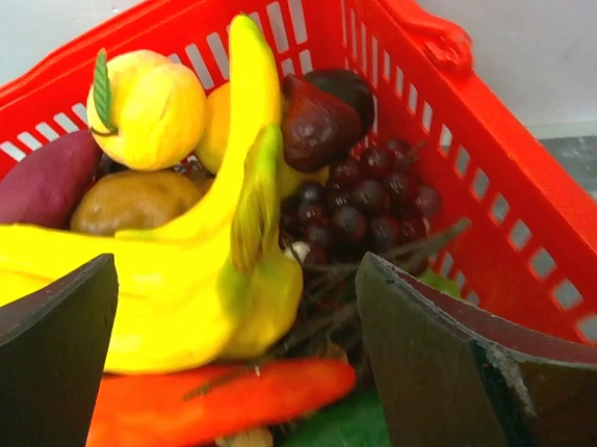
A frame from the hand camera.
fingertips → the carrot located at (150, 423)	103 mm
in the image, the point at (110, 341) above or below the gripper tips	below
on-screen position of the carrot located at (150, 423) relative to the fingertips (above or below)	below
